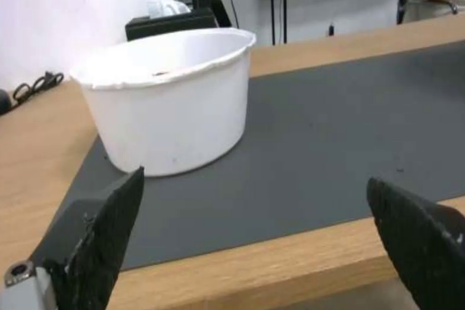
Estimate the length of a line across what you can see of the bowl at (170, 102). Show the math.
Actual size ≈ 17.7 cm
Endpoints: (93, 118), (247, 87)
Apparent size = √((247 − 93)² + (118 − 87)²) = 157 px
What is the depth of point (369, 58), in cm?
60.3
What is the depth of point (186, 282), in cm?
22.4
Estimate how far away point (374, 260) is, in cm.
22.4
